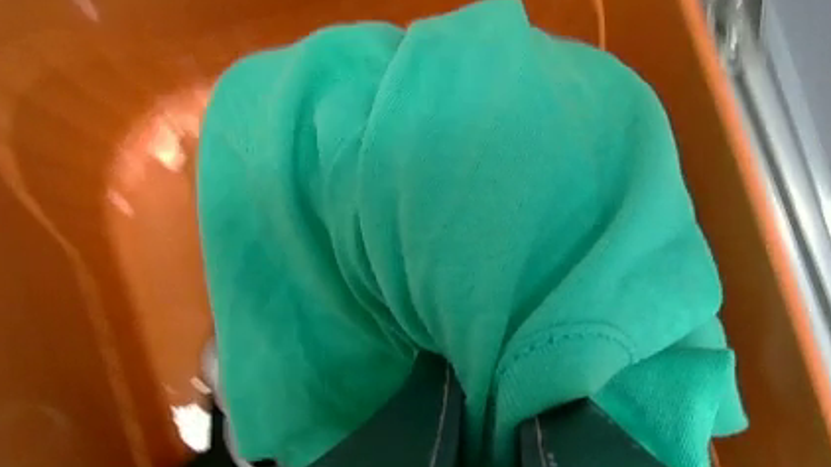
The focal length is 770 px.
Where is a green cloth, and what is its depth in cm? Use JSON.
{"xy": [451, 186], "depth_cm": 12.0}
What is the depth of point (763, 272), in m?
0.281
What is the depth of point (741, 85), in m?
0.437
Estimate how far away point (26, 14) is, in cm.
26.8
